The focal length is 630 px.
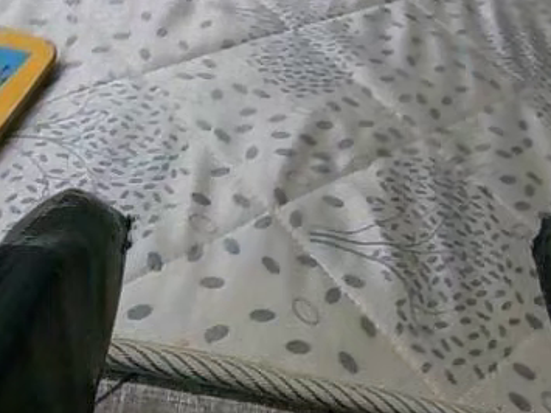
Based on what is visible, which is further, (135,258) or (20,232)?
(135,258)

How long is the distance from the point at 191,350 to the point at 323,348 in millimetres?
45

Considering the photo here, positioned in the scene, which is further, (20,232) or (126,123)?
(126,123)

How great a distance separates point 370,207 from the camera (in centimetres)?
26.5

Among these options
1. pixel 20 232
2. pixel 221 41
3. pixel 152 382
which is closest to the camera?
pixel 20 232

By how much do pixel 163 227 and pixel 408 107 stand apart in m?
0.148

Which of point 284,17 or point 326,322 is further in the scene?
point 284,17

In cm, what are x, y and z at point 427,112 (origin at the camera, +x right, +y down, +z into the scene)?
(7.7, -4.7, 31.9)

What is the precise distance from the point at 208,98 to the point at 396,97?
0.098m

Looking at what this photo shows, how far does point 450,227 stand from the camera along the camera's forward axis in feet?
0.880

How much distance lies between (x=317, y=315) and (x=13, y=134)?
0.139 m

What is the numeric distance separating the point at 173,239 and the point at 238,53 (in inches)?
4.92

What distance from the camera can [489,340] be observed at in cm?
23.4

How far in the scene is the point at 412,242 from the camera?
0.257 meters

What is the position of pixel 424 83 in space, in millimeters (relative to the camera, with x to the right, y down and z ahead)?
(80, -66, 337)

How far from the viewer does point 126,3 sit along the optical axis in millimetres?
328

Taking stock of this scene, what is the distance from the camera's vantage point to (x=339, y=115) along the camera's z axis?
302 mm

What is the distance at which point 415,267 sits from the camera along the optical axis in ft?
0.816

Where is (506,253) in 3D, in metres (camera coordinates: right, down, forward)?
(0.097, 0.020, 0.265)

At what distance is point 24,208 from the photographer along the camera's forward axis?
0.750 ft

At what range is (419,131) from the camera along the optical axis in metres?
0.308

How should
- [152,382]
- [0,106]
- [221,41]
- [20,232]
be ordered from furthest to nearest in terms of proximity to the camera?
[221,41] > [0,106] > [152,382] > [20,232]

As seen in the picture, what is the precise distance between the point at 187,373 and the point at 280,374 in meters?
0.030
